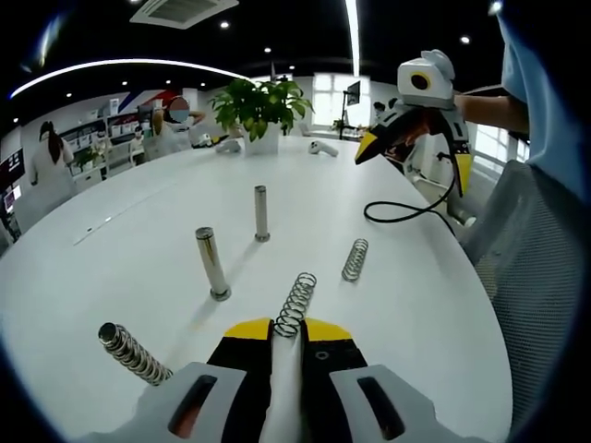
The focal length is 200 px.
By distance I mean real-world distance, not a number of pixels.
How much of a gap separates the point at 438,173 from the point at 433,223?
13.508ft

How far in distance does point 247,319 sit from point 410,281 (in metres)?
0.146

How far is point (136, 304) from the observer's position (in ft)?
0.388

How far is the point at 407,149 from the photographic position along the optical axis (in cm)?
210.4

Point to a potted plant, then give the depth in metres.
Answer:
(258,106), 0.587 metres

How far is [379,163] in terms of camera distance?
2.179 feet

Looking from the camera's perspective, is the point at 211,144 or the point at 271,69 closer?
the point at 211,144

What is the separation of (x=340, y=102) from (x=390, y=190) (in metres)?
5.228

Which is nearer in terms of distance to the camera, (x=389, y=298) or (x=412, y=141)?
(x=389, y=298)

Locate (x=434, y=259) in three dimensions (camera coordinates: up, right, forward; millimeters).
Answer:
(-36, 167, 177)

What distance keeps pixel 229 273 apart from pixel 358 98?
107.37 inches

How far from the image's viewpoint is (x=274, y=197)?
319 millimetres

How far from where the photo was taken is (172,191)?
35.8 centimetres

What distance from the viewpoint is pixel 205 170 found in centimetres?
50.5

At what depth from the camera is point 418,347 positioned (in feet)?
0.310

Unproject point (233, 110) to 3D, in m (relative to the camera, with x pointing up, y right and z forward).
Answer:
(0.441, -0.210, 0.608)

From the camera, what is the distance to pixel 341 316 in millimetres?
127

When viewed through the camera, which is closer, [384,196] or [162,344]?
[162,344]
